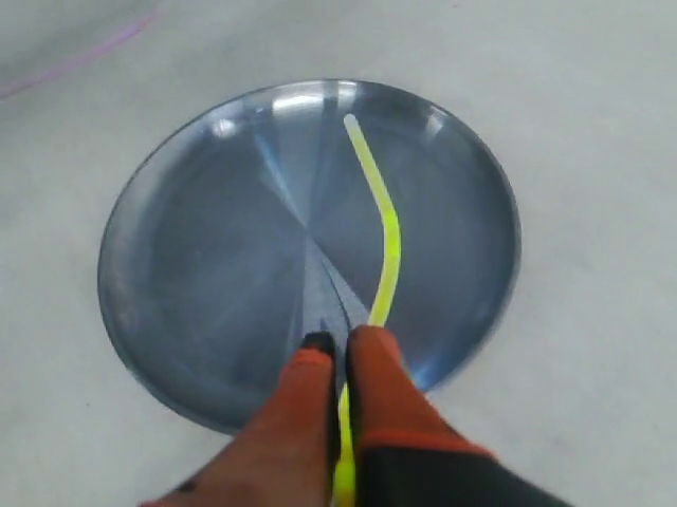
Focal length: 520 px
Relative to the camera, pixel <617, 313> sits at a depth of 28.9 centimetres.
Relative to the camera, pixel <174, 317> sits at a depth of 31.3 centimetres.
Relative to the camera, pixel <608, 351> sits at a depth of 27.8 centimetres.
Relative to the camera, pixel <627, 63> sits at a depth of 39.6 centimetres.
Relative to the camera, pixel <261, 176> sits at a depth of 36.3 centimetres.
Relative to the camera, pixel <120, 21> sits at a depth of 50.9 centimetres.
